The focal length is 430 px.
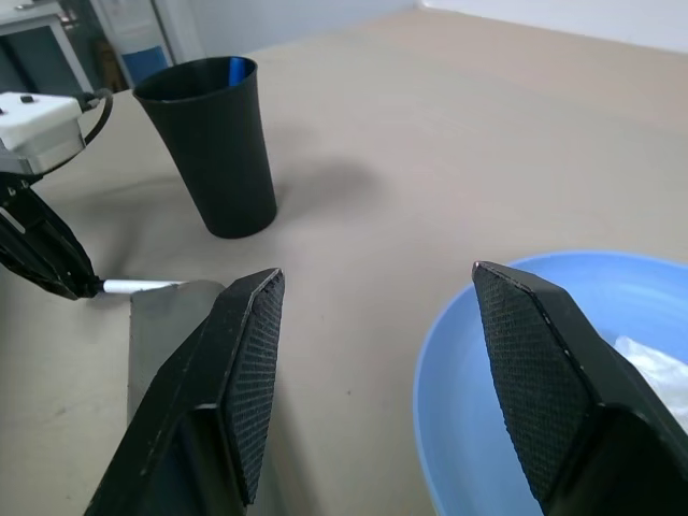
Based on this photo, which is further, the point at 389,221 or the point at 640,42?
the point at 640,42

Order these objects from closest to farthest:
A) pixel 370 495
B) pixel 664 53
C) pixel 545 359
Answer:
pixel 545 359 < pixel 370 495 < pixel 664 53

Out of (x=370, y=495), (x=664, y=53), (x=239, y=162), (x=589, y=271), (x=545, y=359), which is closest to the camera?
(x=545, y=359)

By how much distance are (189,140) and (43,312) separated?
162 mm

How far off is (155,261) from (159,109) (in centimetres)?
12.2

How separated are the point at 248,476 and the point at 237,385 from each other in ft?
0.057

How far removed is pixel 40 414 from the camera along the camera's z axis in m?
0.237

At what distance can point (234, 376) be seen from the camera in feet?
0.209

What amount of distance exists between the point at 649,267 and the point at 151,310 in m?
0.263

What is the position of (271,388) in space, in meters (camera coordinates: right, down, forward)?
(-0.014, 0.026, 0.086)

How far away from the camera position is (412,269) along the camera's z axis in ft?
0.914

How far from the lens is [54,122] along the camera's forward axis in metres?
0.188

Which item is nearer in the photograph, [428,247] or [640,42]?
[428,247]

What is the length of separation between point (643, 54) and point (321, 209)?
42.7cm

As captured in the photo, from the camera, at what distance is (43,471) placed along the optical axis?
0.696 feet

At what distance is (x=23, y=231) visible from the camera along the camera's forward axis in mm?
244

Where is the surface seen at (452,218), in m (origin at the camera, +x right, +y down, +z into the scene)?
(0.082, -0.029, 0.311)

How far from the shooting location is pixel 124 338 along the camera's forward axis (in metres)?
0.270

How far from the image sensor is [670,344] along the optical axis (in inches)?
7.94

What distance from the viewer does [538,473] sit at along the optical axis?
71 millimetres

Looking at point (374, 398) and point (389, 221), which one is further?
point (389, 221)

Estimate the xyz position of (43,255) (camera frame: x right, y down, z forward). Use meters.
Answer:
(-0.179, -0.002, 0.255)
